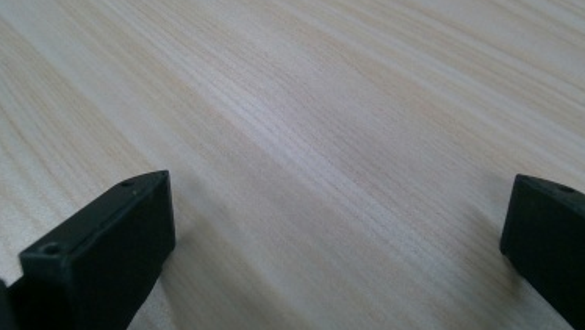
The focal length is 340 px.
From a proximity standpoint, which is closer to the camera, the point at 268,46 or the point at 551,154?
the point at 551,154

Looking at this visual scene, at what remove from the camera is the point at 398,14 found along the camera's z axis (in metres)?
0.137

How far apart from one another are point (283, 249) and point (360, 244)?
0.072 ft

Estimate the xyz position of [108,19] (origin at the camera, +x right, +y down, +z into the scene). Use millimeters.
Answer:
(-75, -60, 140)

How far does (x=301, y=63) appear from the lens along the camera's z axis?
4.99 inches

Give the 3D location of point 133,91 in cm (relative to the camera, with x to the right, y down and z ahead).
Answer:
(-5.7, -2.6, 12.3)

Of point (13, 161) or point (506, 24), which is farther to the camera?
point (506, 24)

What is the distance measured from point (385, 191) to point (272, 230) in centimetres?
3.6

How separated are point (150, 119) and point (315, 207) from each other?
64mm

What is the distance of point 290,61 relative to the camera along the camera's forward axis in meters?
0.127

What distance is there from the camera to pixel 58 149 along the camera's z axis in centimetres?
11.3

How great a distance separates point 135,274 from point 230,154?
51mm

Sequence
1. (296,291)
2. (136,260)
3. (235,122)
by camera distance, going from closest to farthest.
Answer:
(136,260)
(296,291)
(235,122)

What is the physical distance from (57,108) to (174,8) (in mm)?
60

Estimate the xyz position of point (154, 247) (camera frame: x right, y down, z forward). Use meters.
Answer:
(-0.030, 0.018, 0.074)

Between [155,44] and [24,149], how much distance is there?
58 mm

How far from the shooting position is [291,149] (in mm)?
111

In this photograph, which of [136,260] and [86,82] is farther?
[86,82]

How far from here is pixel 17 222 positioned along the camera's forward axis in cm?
10.3

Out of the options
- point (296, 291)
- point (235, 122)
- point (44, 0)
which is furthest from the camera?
point (44, 0)

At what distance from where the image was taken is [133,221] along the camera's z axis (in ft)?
0.218

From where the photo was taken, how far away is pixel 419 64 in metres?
0.125

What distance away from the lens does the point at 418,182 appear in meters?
0.105
